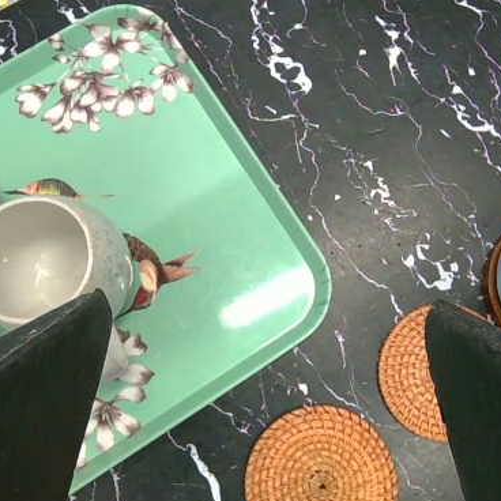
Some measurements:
Operator: With respect to the gripper's fingertips, which is closer: the cream-white cup at (36,259) or the green floral tray at (255,238)?
Robot: the green floral tray
Operator: Is the woven coaster at (321,483) positioned left of the gripper?
Robot: no
Operator: which way does the green floral tray at (255,238) move in the image to get to the woven coaster at (321,483), up or down?
Robot: down
Operator: Does forward motion of 16 millimetres put the gripper's fingertips on the far side of the point level with the woven coaster at (321,483)?
Robot: no
